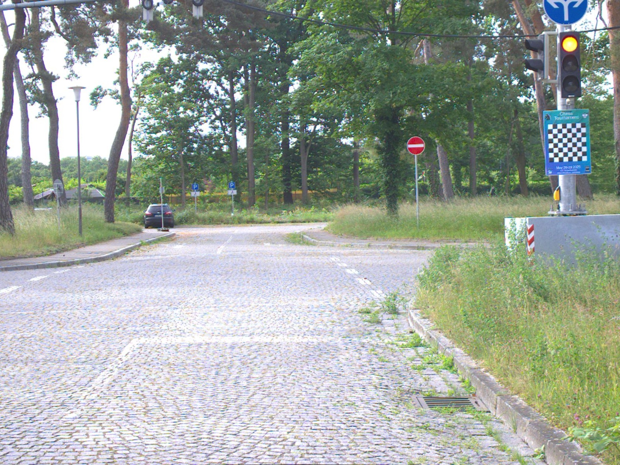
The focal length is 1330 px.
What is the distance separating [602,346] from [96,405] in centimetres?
368

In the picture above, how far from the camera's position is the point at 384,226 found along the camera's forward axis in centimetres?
4680

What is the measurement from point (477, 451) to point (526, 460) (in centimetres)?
43

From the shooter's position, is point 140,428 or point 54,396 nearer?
point 140,428

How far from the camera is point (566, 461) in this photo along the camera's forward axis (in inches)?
303

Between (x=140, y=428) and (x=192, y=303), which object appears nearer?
(x=140, y=428)

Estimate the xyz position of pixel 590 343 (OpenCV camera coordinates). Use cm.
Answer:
(202, 79, 960)

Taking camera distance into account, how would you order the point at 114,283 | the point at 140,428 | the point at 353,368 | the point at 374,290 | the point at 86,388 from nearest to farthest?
1. the point at 140,428
2. the point at 86,388
3. the point at 353,368
4. the point at 374,290
5. the point at 114,283

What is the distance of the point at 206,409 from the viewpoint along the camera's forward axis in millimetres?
9350

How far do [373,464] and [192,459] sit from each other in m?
1.05

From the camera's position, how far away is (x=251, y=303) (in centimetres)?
1855

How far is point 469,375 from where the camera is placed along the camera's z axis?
11.3m

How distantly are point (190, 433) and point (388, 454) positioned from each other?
1.36m

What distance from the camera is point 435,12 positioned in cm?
4846

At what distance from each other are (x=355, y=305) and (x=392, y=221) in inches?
1109

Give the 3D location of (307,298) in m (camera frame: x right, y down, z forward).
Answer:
(-0.04, 0.95, 19.36)

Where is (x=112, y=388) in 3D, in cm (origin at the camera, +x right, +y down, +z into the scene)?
(-157, 123, 1054)

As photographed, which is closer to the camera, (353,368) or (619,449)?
(619,449)

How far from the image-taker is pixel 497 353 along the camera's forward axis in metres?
11.5

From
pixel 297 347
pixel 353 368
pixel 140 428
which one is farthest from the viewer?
pixel 297 347

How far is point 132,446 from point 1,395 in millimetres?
2645

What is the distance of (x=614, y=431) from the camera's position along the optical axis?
306 inches

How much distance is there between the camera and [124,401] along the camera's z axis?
9.83 m
